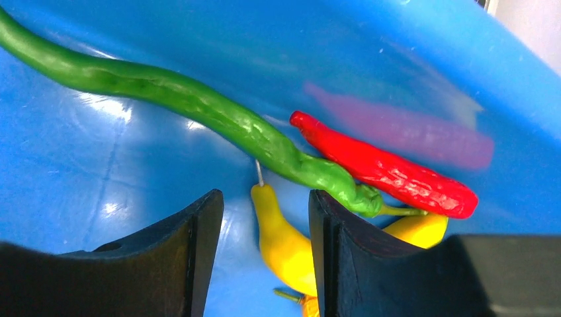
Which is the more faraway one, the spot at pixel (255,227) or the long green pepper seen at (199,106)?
the spot at pixel (255,227)

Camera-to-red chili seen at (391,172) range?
191 millimetres

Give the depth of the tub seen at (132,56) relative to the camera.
143 millimetres

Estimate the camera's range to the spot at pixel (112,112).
148 millimetres

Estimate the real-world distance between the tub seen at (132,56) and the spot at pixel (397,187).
177 millimetres

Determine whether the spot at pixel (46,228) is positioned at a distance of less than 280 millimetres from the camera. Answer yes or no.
yes

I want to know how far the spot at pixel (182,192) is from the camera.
168 millimetres

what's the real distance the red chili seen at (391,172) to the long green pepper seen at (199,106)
128 millimetres

